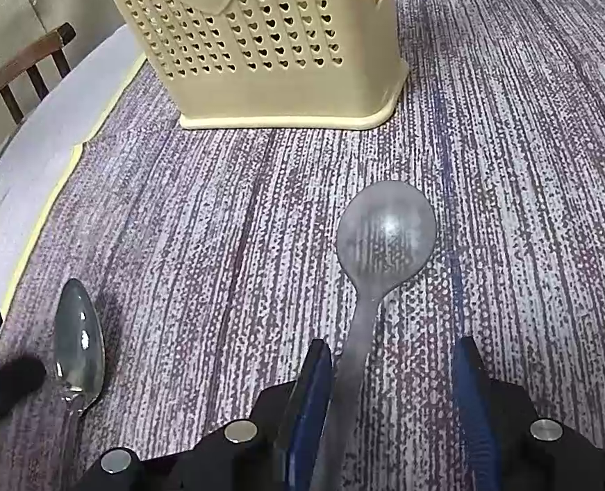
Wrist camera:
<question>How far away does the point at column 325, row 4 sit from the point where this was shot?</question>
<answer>6.0 inches</answer>
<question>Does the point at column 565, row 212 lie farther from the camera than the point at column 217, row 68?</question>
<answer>no</answer>
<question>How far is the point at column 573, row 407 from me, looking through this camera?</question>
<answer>3.9 inches</answer>
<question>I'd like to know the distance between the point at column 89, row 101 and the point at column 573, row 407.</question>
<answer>16.0 inches</answer>
